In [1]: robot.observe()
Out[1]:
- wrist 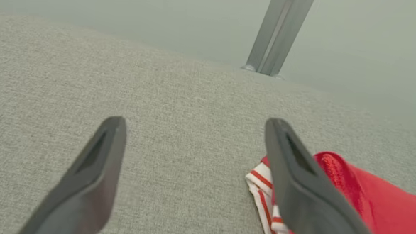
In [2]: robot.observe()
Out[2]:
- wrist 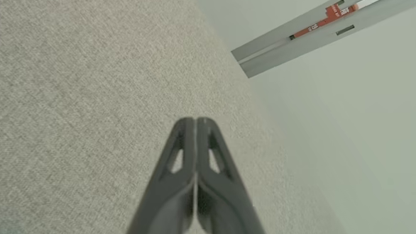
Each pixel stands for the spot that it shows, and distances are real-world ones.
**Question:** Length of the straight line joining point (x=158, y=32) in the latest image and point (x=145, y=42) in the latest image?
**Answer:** 2.6 cm

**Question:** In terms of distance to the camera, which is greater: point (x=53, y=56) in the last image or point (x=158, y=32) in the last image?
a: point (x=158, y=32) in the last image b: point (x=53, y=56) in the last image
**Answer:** a

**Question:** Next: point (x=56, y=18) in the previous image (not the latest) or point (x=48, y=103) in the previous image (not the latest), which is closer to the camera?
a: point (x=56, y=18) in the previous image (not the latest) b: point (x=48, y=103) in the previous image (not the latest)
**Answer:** b

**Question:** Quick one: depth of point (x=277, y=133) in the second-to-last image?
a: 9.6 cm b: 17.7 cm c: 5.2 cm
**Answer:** a

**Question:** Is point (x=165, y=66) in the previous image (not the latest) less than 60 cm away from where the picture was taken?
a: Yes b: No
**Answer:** a

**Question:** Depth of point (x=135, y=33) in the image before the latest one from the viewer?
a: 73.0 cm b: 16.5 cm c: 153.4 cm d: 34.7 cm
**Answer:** a

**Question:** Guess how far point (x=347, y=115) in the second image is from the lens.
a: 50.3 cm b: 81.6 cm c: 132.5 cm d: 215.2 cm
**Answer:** b

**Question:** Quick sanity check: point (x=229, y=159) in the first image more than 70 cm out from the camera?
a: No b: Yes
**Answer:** a

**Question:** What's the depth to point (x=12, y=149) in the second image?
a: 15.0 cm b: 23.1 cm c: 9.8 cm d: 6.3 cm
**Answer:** a

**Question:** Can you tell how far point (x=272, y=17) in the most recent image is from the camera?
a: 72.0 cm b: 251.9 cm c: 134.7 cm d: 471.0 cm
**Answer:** a

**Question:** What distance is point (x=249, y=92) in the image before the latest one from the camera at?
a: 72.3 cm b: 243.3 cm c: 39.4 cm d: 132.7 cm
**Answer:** c

